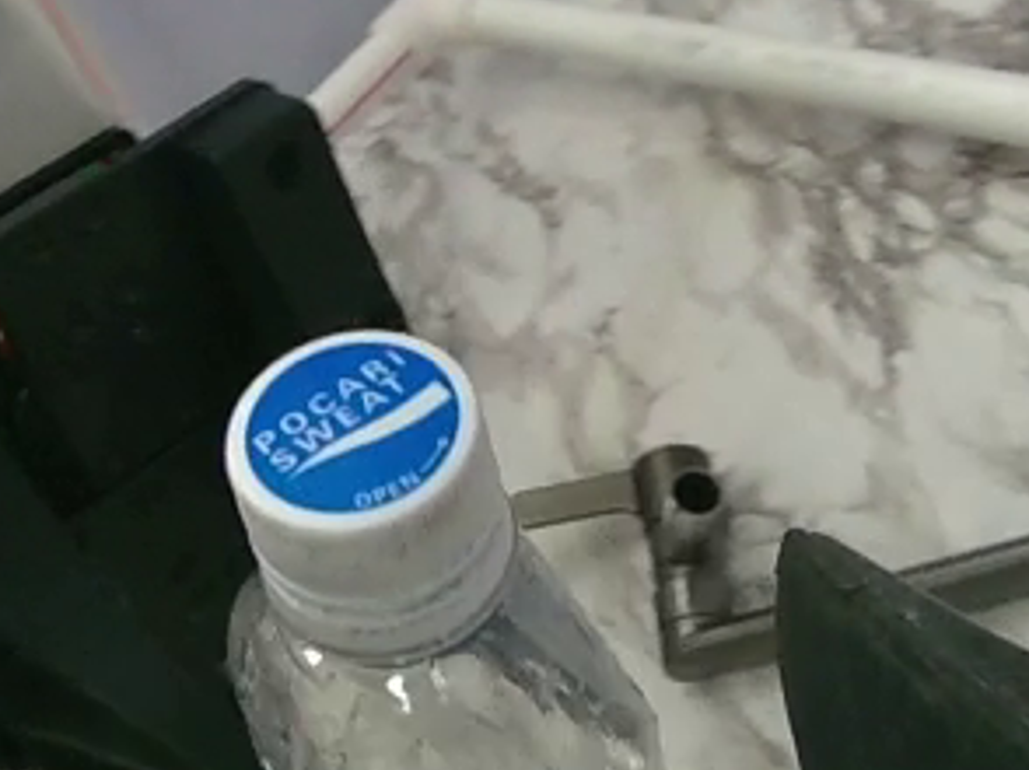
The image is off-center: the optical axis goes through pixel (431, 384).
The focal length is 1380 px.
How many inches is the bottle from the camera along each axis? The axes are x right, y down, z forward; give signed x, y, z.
0.1, 1.7, 6.7
